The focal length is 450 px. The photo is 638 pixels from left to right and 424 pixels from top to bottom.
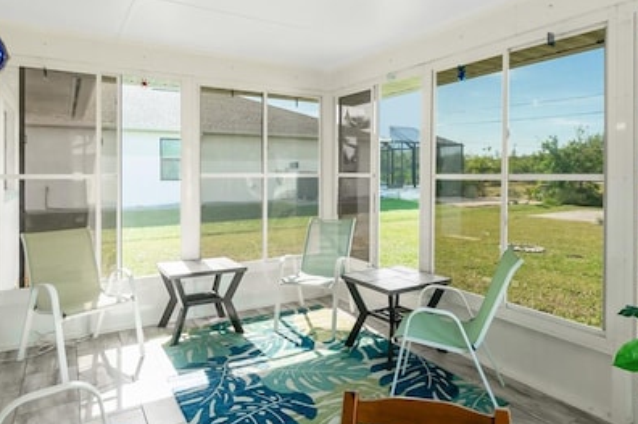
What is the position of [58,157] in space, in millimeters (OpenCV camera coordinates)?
(-2316, -517, 4381)

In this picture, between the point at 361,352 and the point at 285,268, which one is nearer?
the point at 361,352

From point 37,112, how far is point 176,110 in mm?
1154

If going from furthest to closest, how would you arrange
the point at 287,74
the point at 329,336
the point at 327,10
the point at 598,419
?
the point at 287,74
the point at 329,336
the point at 327,10
the point at 598,419

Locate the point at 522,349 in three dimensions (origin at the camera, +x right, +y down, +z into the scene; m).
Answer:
(1.51, 1.00, 3.20)

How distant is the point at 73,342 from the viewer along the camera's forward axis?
4348mm

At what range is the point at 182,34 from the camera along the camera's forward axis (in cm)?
416

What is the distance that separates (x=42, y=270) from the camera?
12.9 ft

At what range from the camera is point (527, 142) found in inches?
127

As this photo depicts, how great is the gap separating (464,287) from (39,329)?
12.3 feet

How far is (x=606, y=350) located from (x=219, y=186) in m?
3.92

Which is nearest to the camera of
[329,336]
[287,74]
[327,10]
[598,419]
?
[598,419]

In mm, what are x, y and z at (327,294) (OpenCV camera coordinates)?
(145, 983, 5562)

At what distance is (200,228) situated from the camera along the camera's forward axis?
4912mm

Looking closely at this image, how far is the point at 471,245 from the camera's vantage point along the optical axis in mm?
3880

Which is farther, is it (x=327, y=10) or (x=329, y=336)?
(x=329, y=336)

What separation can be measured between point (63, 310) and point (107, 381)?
66cm

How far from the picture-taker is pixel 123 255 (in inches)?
182

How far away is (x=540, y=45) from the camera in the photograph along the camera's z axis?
3.01m

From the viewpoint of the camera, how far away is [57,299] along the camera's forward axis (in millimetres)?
3522

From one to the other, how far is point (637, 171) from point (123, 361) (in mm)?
3905

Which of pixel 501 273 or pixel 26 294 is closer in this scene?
pixel 501 273

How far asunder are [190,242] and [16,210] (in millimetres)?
1470
